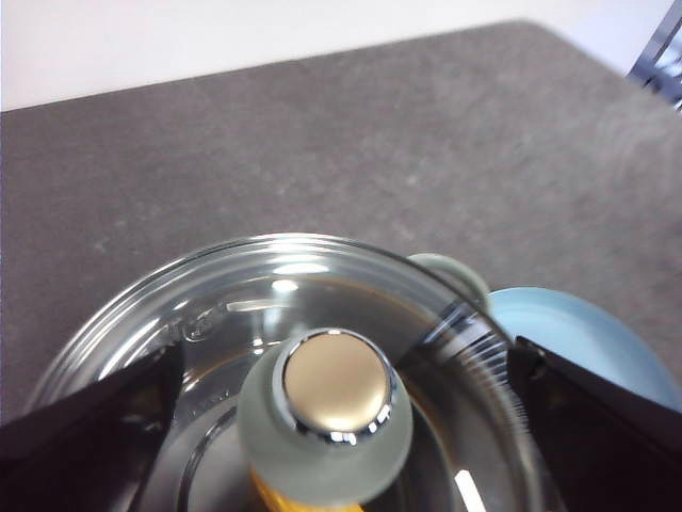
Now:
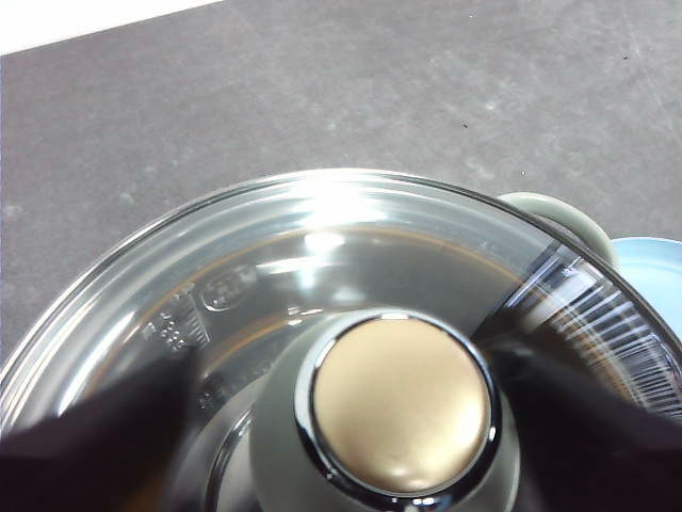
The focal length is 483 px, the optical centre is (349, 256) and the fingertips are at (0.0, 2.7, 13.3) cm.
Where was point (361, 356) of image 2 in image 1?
[315, 354]
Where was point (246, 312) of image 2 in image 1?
[217, 342]
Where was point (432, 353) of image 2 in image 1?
[356, 355]
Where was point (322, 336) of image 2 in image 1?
[290, 342]
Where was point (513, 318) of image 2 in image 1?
[428, 352]
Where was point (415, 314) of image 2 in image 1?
[349, 331]
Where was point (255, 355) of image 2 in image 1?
[222, 380]
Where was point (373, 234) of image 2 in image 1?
[319, 282]
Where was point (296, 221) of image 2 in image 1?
[261, 271]
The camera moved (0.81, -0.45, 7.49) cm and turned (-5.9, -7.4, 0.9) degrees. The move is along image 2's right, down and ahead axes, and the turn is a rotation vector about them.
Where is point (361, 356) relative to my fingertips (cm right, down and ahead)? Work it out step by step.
Match in image 1: (315, 354)
Lens distortion: small
Without the rotation = (315, 354) rotated by (5.9, 7.4, -0.9) degrees = (379, 303)
Shift in y = 303 - 356 = -53 px
Pixels from centre = 303 - 256 = 47 px
Depth = (focal length × move down - pixels from centre × move ahead) / shift = (483 × (-0.45) - 47 × 7.49) / (-53) = (-217.35 - 352.03) / (-53) = -569.38 / (-53) = 10.7 cm
Right of the camera = (x - centre x) × depth / focal length = (361 - 349) × 10.7 / 483 = 0.3 cm
Down from the camera = (y - centre y) × depth / focal length = (356 - 256) × 10.7 / 483 = 2.2 cm
Offset = (right, down, depth) - fingertips = (0.3, 2.2, 10.7) - (0.0, 2.7, 13.3) = (0.3, -0.5, -2.6) cm
Between the fingers? maybe
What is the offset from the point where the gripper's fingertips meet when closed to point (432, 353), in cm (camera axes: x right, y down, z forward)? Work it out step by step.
Match in image 1: (356, 355)
Lens distortion: small
Without the rotation = (356, 355) rotated by (5.9, 7.4, -0.9) degrees = (419, 304)
Shift in y = 304 - 353 = -49 px
Pixels from centre = 304 - 256 = 48 px
Depth = (focal length × move down - pixels from centre × move ahead) / shift = (483 × (-0.45) - 48 × 7.49) / (-49) = (-217.35 - 359.52) / (-49) = -576.87 / (-49) = 11.8 cm
Right of the camera = (x - centre x) × depth / focal length = (432 - 349) × 11.8 / 483 = 2.0 cm
Down from the camera = (y - centre y) × depth / focal length = (353 - 256) × 11.8 / 483 = 2.4 cm
Offset = (right, down, depth) - fingertips = (2.0, 2.4, 11.8) - (0.0, 2.7, 13.3) = (2.0, -0.3, -1.5) cm
Between the fingers? maybe
